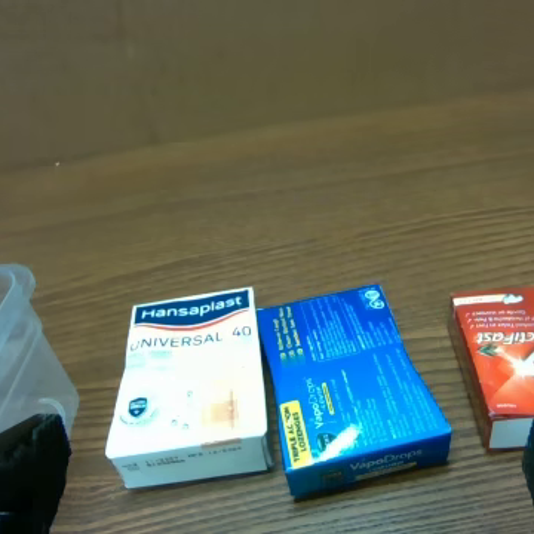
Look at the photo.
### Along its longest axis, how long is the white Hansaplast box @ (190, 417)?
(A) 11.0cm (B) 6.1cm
(A) 11.0cm

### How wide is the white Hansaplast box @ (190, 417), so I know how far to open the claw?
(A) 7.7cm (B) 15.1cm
(A) 7.7cm

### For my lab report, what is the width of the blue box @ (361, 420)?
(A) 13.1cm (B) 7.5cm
(B) 7.5cm

